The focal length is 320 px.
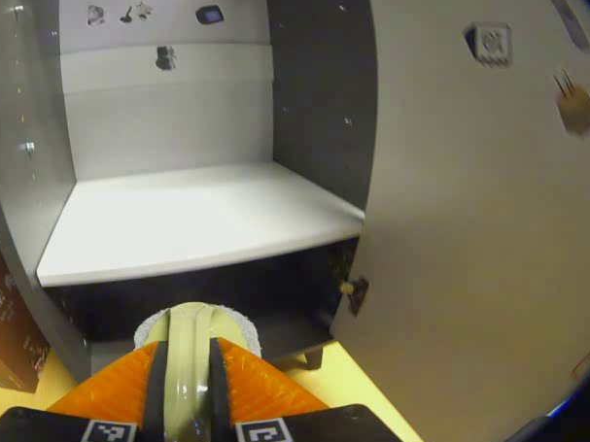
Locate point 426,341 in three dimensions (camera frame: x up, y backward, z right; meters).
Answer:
(-0.139, -0.284, 0.149)

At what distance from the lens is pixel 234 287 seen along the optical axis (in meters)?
0.519

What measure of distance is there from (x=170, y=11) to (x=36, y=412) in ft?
1.861

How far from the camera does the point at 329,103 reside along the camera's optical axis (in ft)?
1.288

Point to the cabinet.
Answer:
(22, 163)

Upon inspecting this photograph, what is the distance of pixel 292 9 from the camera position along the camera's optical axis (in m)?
0.384

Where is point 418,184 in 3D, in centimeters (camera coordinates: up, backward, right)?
(3.5, -28.0, 12.1)

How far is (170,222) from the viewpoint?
0.321 metres

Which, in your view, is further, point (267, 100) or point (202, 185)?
point (267, 100)

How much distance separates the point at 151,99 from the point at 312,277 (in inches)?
16.26

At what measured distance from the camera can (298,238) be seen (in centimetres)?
32.0

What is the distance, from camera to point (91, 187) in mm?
394

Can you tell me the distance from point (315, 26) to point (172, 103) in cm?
26.8

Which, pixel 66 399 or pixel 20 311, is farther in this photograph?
pixel 20 311

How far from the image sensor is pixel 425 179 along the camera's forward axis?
27.1cm

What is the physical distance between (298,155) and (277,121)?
0.095 m

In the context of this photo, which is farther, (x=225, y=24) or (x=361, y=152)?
(x=225, y=24)

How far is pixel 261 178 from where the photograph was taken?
487mm
